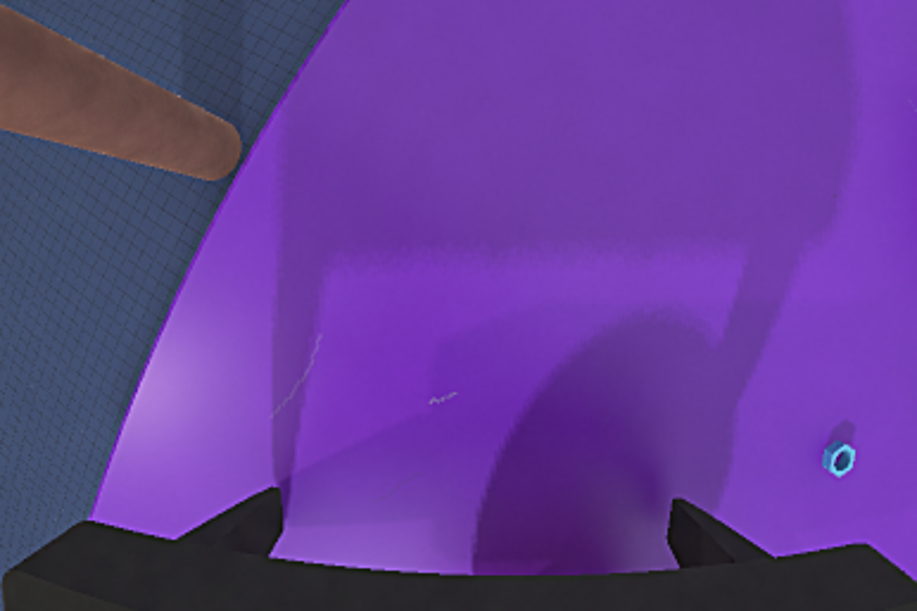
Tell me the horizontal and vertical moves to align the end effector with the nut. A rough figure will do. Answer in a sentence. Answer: Shift 12 centimetres right and 1 centimetre up.
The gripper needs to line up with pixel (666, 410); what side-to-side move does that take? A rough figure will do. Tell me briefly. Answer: About 5 centimetres right.
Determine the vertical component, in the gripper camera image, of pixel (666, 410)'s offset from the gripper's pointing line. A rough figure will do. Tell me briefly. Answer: 3 centimetres up in the wrist view.
